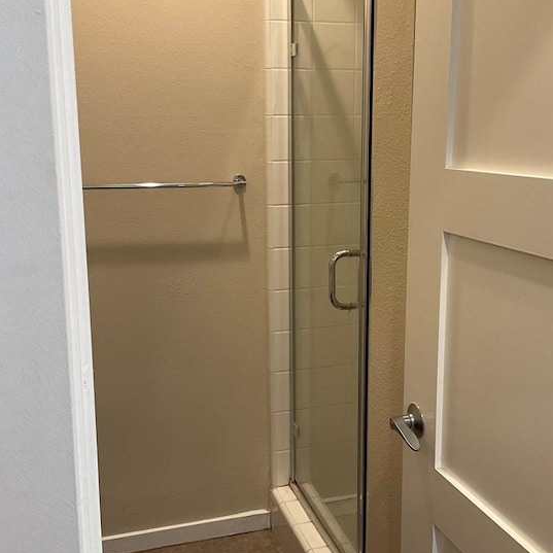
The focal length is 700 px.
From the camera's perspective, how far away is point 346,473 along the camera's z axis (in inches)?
78.9

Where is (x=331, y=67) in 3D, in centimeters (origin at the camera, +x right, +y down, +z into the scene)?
(15, -58, 192)

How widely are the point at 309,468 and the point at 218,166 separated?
3.43 feet

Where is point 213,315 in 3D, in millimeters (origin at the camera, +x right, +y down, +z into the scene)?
(-211, 131, 2364)

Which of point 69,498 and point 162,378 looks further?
point 162,378

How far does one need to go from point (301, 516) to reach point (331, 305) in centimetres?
75

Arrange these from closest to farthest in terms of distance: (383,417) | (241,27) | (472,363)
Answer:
(472,363)
(383,417)
(241,27)

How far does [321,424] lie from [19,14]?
1911 millimetres

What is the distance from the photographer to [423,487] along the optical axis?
4.20 feet

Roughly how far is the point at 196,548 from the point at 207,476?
0.25m

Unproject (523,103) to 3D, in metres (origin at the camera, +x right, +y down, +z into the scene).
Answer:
(0.33, -0.23, 0.93)

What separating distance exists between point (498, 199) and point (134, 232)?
1.48m

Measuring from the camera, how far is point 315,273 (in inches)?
85.1

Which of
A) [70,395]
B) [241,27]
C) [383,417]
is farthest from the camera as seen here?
[241,27]

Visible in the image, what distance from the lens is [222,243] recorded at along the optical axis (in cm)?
232

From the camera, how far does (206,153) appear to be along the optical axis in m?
2.24

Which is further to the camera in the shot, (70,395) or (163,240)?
(163,240)

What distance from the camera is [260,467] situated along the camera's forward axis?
253 cm

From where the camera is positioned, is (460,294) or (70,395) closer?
(70,395)

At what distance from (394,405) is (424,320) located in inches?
16.2

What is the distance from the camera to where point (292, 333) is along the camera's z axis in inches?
94.5

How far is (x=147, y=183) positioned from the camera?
7.19ft

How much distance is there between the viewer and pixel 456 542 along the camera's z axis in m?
1.16
